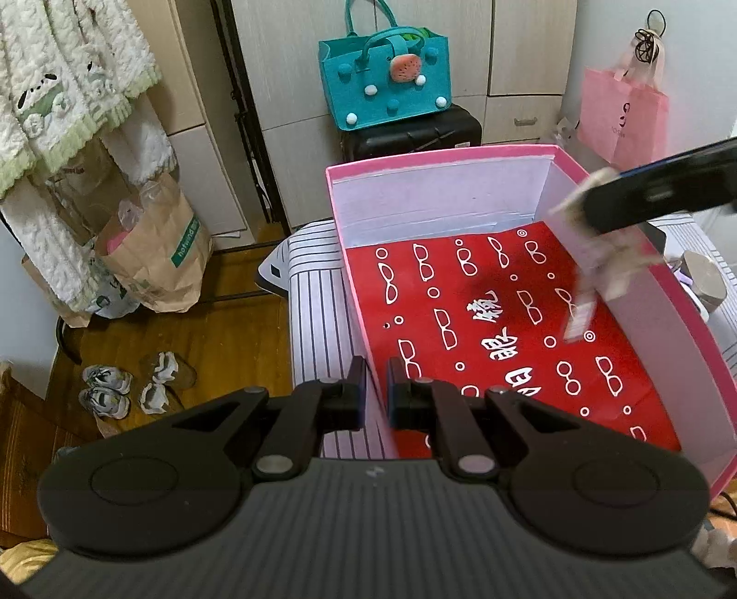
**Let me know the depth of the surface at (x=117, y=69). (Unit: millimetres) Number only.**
543

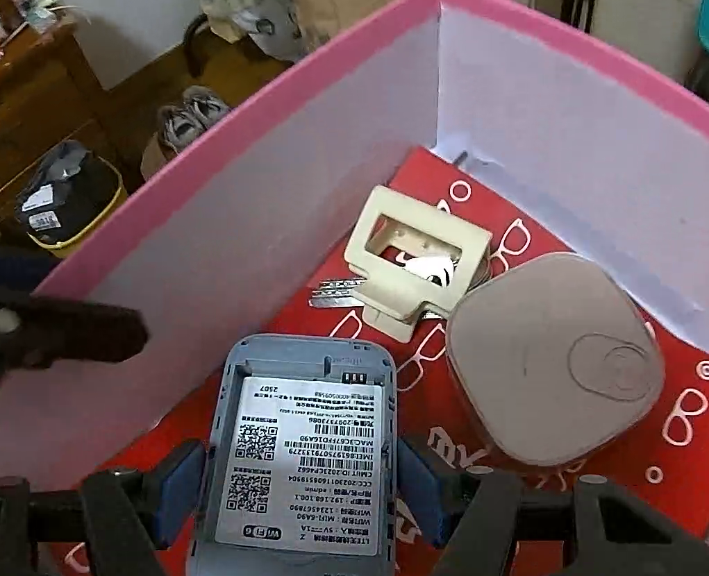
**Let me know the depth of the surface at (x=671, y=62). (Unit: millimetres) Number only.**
723

